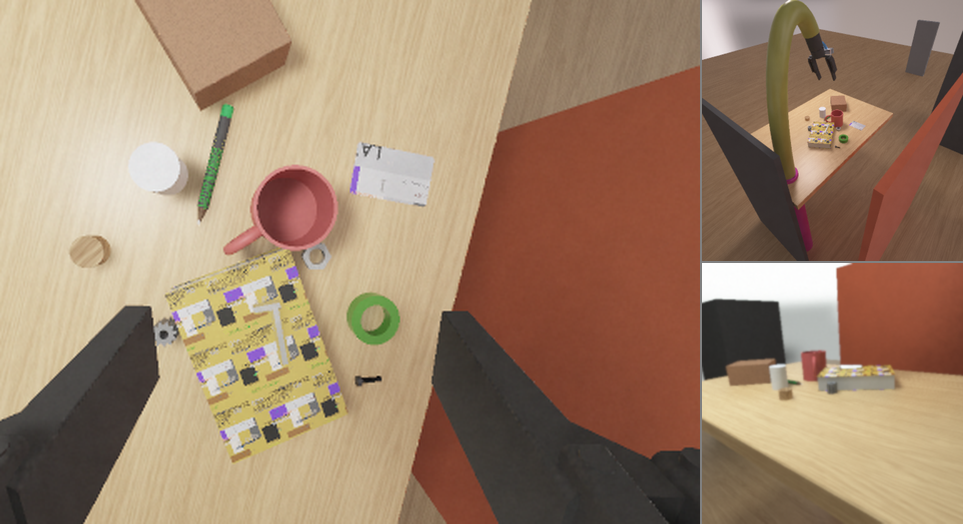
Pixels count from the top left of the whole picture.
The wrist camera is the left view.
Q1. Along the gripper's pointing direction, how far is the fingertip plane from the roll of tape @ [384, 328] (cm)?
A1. Around 27.1cm

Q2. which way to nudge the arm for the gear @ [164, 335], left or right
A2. Left

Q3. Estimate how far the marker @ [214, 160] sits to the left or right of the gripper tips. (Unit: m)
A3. Left: 0.081m

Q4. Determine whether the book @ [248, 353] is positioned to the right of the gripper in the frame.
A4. No

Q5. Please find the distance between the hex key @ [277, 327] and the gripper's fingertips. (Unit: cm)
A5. Around 26.4cm

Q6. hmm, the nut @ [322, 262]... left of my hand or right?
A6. Right

